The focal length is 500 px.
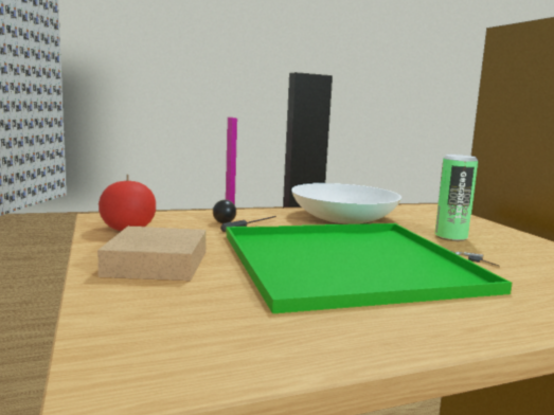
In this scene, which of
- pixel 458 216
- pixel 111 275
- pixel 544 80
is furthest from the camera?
pixel 544 80

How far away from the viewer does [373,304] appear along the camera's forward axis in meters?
0.508

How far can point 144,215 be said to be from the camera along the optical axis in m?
0.728

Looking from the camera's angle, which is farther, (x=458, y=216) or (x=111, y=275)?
(x=458, y=216)

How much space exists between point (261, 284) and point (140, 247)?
0.147 meters

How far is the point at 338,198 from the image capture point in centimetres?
97.4

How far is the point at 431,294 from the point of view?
1.719 feet

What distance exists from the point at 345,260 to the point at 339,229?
15.0 cm

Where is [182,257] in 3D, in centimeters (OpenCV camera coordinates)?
(-10.3, 5.5, 55.4)

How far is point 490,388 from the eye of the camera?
105.5 cm

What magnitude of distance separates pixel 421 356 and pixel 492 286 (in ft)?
0.611

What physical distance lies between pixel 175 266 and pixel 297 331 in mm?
177

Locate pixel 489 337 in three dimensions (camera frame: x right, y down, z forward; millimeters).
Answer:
(196, 120, 445)

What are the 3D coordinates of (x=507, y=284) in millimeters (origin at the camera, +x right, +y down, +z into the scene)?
(263, 88, 548)

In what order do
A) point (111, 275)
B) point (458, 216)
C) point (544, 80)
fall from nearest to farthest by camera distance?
point (111, 275), point (458, 216), point (544, 80)

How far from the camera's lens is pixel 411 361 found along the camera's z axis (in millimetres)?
398

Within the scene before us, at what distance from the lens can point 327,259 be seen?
644 mm

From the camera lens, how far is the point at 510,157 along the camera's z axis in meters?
0.986

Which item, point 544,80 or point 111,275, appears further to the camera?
point 544,80

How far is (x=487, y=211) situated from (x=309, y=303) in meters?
0.710

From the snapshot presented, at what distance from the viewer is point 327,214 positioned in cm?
82.4

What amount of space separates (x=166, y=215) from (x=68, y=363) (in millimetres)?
492
